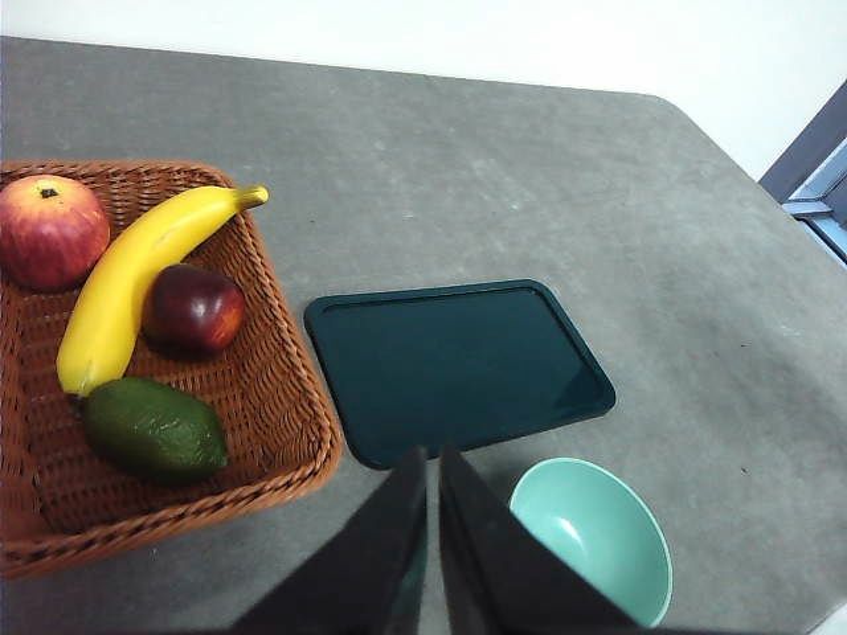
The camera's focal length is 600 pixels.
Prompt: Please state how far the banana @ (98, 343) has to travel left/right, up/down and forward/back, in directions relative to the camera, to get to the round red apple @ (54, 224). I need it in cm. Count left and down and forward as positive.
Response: +3, -8, +1

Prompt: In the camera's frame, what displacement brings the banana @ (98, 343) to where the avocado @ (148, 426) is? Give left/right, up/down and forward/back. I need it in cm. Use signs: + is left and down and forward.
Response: -5, +5, -4

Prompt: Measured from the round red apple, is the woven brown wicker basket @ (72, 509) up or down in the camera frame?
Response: down

